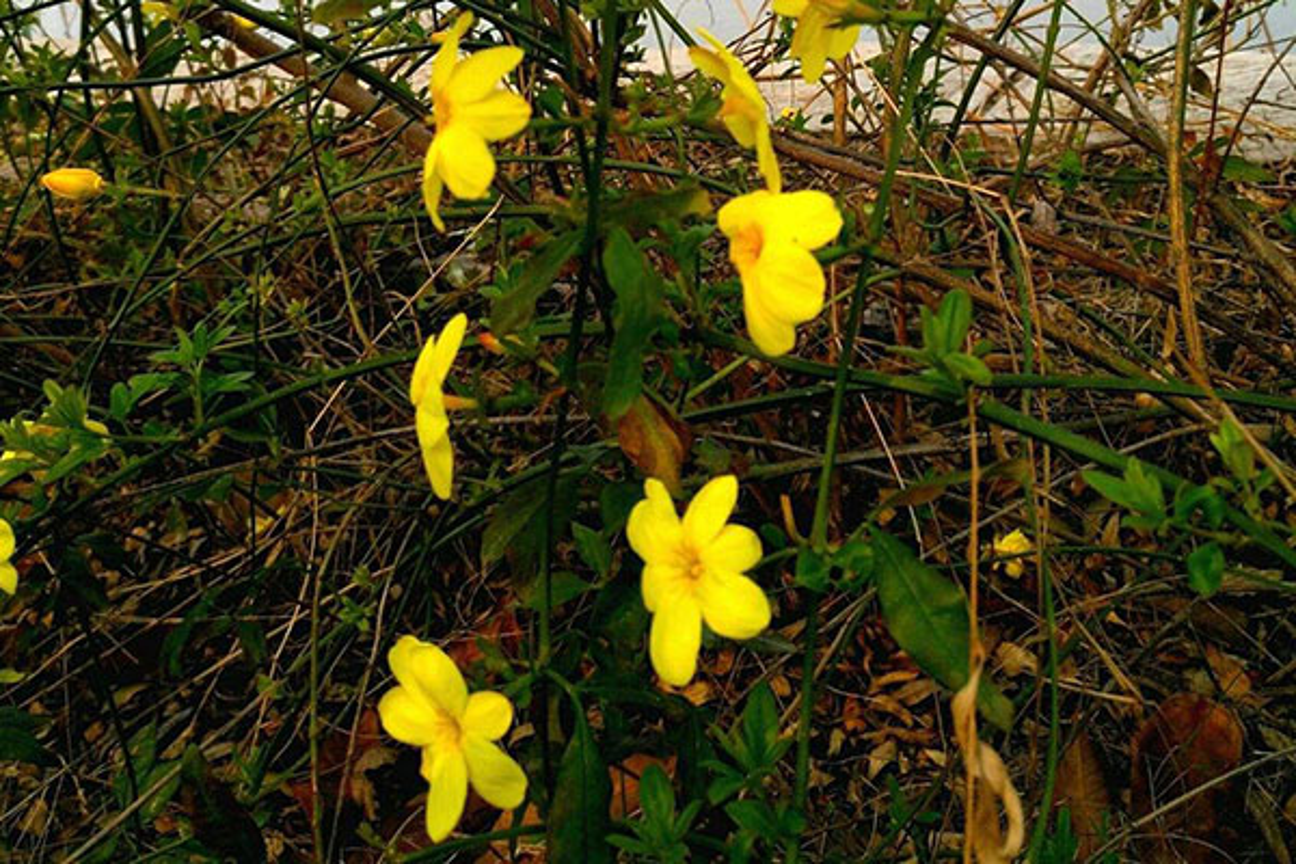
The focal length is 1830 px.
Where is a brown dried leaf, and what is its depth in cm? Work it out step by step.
Position in the image: (1083, 793)
Endpoints: (1078, 735), (1087, 858)
Size in pixels = sqrt((1087 - 1078)**2 + (858 - 735)**2) = 123 px
Actual size ~ 3.4 cm
Depth = focal length * actual size / size in pixels = 1830 * 3.4 / 123 = 50.6 cm
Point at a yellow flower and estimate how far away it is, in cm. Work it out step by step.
Position in the image: (469, 117)
Endpoints: (443, 230), (471, 16)
Size in pixels = sqrt((471 - 443)**2 + (230 - 16)**2) = 216 px
Actual size ~ 3.9 cm
Depth = focal length * actual size / size in pixels = 1830 * 3.9 / 216 = 33.0 cm
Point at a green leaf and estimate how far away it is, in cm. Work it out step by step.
Position in the image: (929, 623)
Endpoints: (871, 530), (1005, 731)
Size in pixels = sqrt((1005 - 871)**2 + (731 - 530)**2) = 242 px
Actual size ~ 4.7 cm
Depth = focal length * actual size / size in pixels = 1830 * 4.7 / 242 = 35.5 cm
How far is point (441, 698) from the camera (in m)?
0.369
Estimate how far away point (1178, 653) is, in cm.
55.4
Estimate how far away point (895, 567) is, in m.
0.364
